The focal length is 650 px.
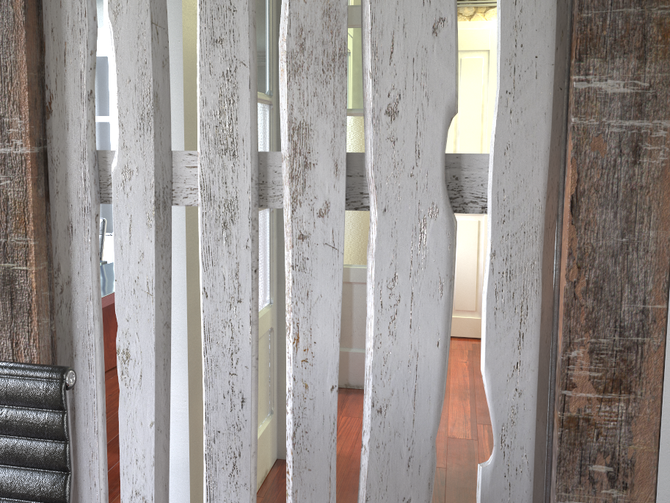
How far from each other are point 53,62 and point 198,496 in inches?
47.7

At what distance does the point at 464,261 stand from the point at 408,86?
11.9 feet

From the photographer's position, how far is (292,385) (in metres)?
1.40

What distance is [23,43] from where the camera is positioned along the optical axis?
1.35 meters

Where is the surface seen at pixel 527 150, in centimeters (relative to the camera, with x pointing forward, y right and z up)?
(123, 37, 19)

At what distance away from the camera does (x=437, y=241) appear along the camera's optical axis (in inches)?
50.9

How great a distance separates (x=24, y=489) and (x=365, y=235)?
2.71 m

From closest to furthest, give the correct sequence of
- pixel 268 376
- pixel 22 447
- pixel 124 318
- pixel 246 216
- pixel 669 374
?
pixel 22 447
pixel 669 374
pixel 246 216
pixel 124 318
pixel 268 376

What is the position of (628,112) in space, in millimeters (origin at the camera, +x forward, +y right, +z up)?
(1150, 523, 247)

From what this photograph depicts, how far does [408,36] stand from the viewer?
4.07ft

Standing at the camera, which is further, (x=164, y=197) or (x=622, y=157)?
(x=164, y=197)

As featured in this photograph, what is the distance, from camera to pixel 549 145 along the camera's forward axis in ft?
4.02

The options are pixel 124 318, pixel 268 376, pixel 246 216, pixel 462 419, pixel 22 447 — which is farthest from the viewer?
pixel 462 419

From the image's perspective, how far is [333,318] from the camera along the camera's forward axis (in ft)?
4.46

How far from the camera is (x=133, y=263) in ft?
4.68

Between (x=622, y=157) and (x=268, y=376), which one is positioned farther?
(x=268, y=376)

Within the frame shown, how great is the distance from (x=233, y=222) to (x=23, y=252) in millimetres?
477

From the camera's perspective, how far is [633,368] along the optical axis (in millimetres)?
1219

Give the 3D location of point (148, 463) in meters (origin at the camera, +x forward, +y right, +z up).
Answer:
(1.50, -0.42, -0.48)

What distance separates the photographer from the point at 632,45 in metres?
1.13

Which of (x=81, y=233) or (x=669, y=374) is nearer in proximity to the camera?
(x=669, y=374)

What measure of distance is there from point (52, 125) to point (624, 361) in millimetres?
1265

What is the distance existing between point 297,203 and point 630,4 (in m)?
0.71
